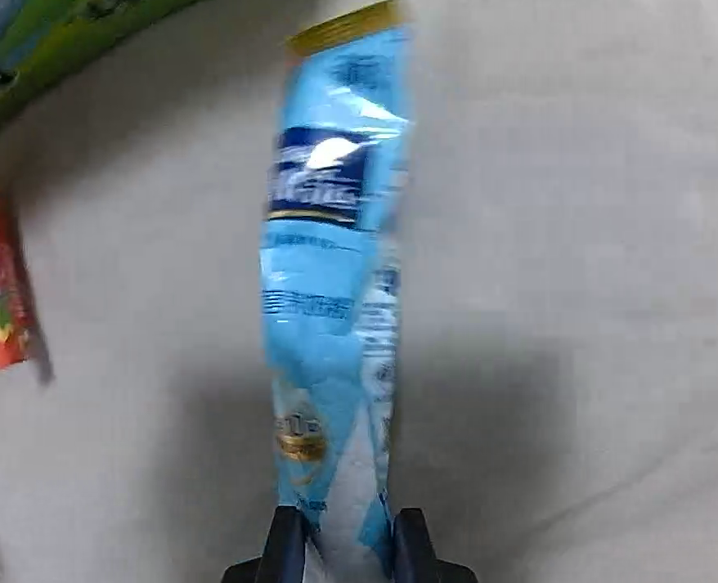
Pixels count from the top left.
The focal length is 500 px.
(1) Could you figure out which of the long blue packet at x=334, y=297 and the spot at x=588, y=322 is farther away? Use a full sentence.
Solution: Of the long blue packet at x=334, y=297 and the spot at x=588, y=322, the camera is farther from the spot at x=588, y=322.
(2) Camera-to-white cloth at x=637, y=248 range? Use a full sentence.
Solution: Looking through the camera, the white cloth at x=637, y=248 is about 12.2 cm away.
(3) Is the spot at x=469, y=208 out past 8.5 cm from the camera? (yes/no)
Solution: Yes
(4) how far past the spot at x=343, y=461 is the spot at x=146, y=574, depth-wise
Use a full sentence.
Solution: In this image, the spot at x=146, y=574 is behind the spot at x=343, y=461 by roughly 4.5 cm.
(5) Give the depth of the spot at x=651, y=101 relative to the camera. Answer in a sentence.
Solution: The distance between the camera and the spot at x=651, y=101 comes out to 12.1 cm.
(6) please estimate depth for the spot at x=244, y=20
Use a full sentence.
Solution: The distance from the camera to the spot at x=244, y=20 is 14.0 cm.
